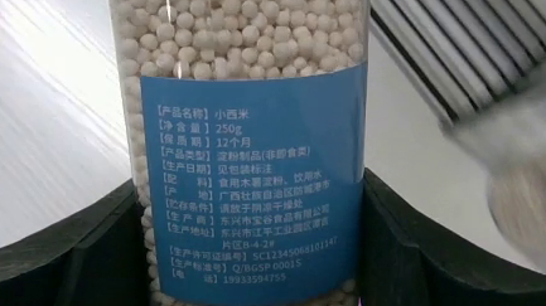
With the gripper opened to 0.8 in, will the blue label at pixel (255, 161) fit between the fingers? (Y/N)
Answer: N
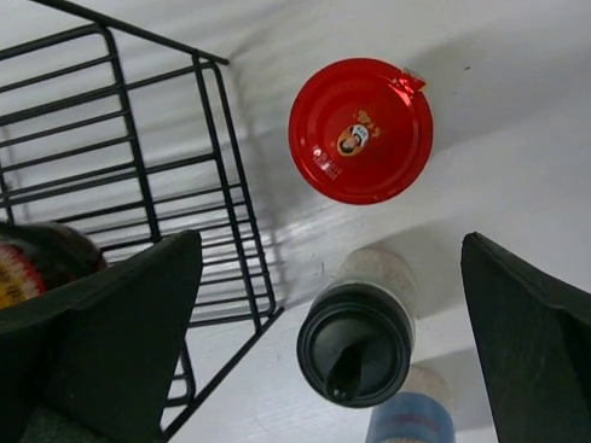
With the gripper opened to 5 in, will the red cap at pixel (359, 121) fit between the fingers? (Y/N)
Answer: Y
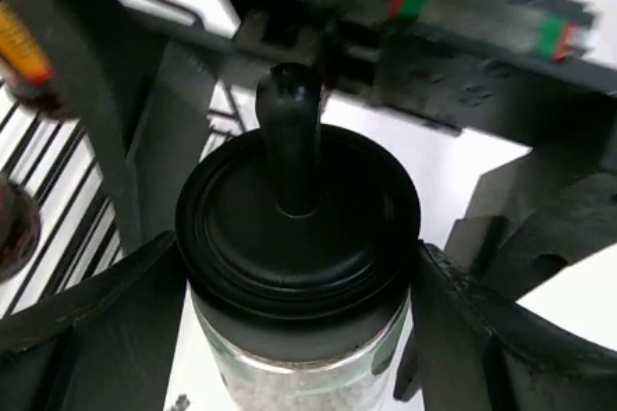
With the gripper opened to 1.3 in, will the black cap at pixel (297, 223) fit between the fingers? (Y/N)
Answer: N
